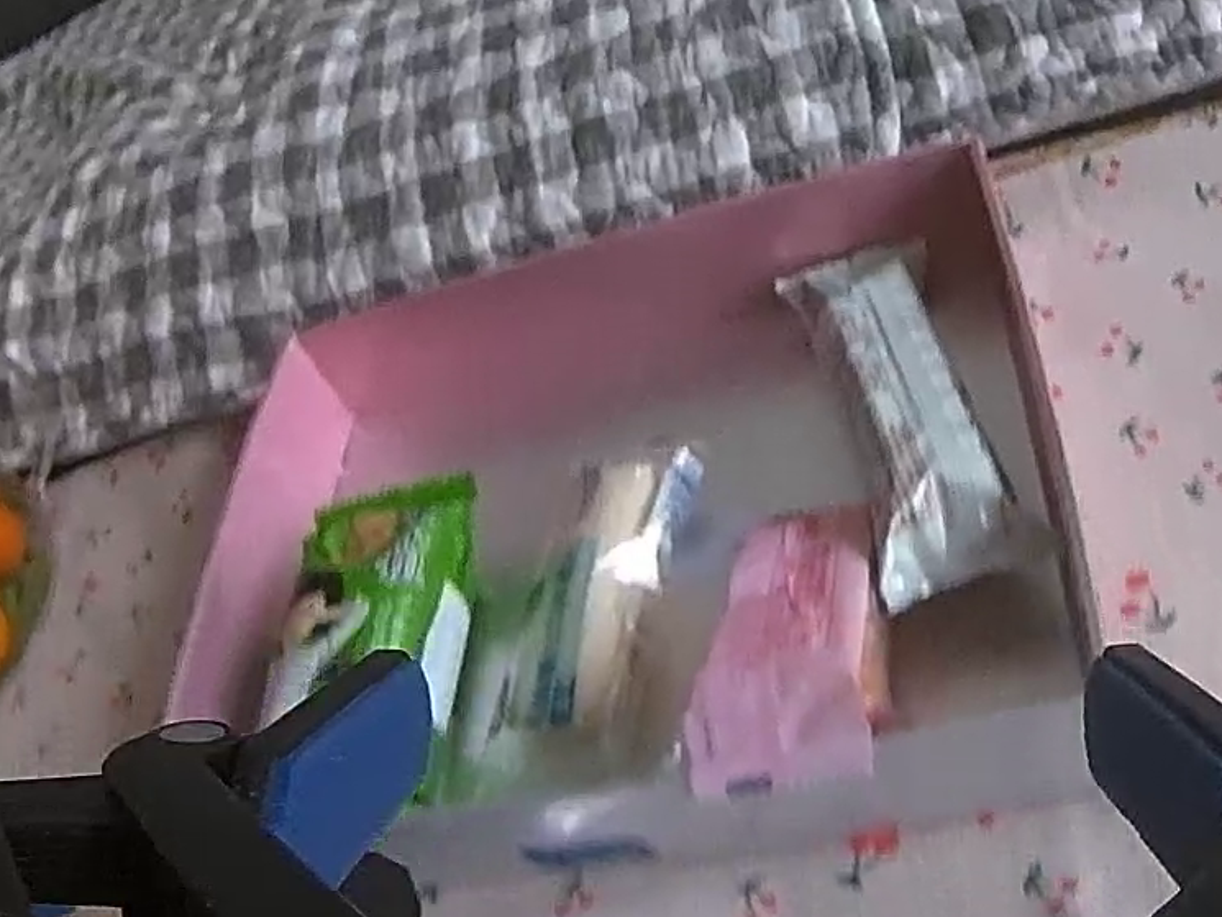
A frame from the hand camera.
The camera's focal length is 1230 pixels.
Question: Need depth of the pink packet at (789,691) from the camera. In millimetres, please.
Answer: The camera is 245 mm from the pink packet at (789,691).

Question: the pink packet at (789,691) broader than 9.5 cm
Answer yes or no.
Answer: No.

